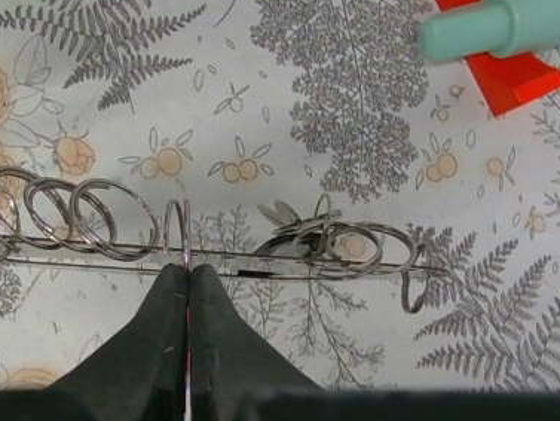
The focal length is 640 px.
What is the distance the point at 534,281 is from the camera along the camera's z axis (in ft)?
1.063

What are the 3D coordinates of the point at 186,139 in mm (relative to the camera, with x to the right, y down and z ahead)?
(-44, -33, 298)

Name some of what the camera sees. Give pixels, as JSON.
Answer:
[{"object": "keyring", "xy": [150, 238]}]

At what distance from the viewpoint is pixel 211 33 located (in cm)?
30.5

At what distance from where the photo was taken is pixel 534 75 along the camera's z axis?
0.309m

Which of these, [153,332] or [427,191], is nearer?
[153,332]

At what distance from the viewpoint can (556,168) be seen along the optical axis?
33.2 centimetres

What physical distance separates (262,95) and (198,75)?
0.032 meters

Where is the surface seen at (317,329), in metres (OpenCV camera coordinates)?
(0.016, 0.055, 0.302)

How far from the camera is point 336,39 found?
316mm

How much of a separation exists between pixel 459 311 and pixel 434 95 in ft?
0.340

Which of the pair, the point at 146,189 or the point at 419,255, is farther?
the point at 419,255

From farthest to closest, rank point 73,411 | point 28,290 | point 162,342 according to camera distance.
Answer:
1. point 28,290
2. point 162,342
3. point 73,411

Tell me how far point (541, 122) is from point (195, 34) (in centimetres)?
17.4

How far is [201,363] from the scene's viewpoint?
0.089m

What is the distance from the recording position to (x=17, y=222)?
0.914 feet

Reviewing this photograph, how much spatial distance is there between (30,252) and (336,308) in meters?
0.143

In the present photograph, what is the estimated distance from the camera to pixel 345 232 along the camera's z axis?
0.307m
